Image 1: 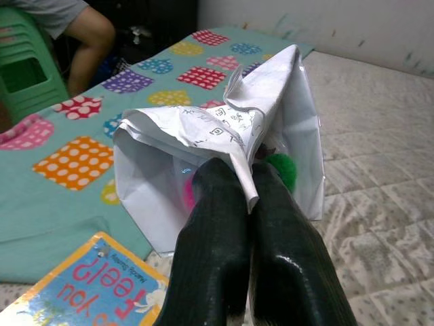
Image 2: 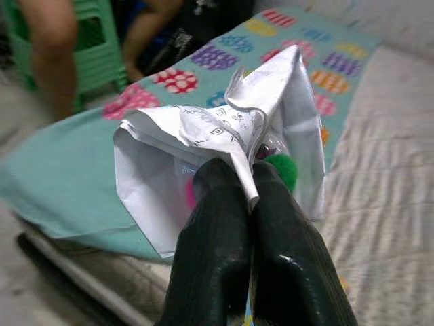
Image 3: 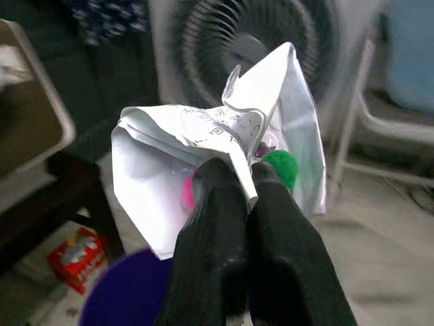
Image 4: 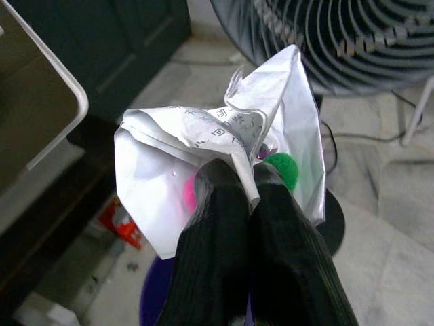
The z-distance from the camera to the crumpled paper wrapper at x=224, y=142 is 9.6 cm.
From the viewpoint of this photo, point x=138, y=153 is 11.4 cm away.
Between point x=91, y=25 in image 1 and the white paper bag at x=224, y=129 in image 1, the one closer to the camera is the white paper bag at x=224, y=129 in image 1.
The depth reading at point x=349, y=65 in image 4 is 26.0 cm.
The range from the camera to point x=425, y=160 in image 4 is 85.0 cm.
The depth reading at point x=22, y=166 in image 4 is 30.0 cm.
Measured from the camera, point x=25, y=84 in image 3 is 41.6 cm away.
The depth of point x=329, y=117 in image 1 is 77.9 cm.
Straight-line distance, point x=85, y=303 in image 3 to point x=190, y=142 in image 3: 50.7 cm.
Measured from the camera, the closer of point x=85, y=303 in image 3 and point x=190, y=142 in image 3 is point x=190, y=142 in image 3.
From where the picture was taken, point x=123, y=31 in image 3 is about 114.6 cm away.
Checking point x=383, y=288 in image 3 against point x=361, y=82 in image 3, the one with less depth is point x=383, y=288 in image 3.
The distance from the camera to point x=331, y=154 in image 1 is 65.1 cm.
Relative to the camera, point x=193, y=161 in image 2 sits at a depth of 10.5 cm.
